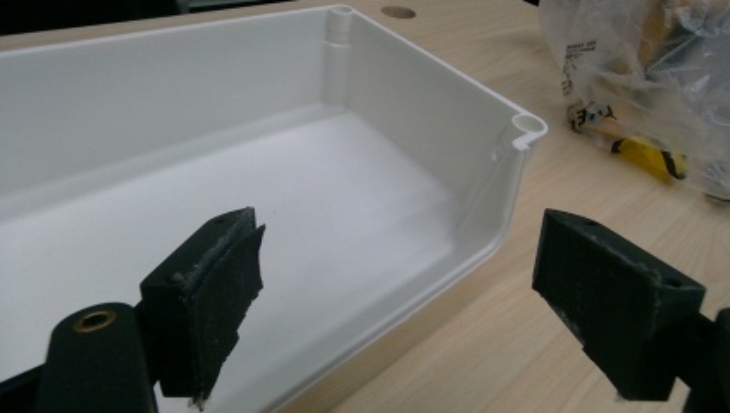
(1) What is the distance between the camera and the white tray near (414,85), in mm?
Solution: It's about 259 mm away.
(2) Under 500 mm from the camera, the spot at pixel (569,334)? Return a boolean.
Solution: true
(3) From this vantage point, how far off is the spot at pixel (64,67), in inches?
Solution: Roughly 8.1 in.
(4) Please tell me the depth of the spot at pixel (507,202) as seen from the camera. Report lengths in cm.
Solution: Estimated at 19.7 cm.
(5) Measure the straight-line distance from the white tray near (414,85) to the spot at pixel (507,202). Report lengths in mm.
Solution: Close to 111 mm.
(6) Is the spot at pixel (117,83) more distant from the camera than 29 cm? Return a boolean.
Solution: false
